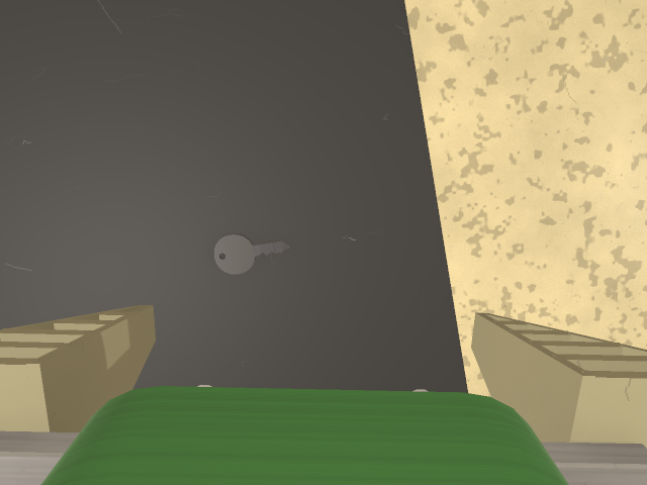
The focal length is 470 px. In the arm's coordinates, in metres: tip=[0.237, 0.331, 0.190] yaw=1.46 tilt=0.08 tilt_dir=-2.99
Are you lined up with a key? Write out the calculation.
Key: pixel (242, 253)
Where the gripper would land: (322, 230)
Error right in the image: about -0.050 m
Error up in the image: about -0.016 m
Image right, in the arm's axes = (cos(yaw), sin(yaw)) = (cos(1.46), sin(1.46)) = (0.111, 0.994)
Image up, in the arm's axes = (-sin(yaw), cos(yaw)) = (-0.994, 0.111)
Move = error right * image right + error up * image up = -0.050 * (0.111, 0.994) + (-0.016) * (-0.994, 0.111) = (0.010, -0.051) m
New position = tip + move = (0.237, 0.331) + (0.010, -0.051) = (0.247, 0.280) m
Distance to move = sqrt(0.010^2 + (-0.051)^2) = 0.052 m
Lined up (within 0.02 m)? 0.052 >= 0.02, so no
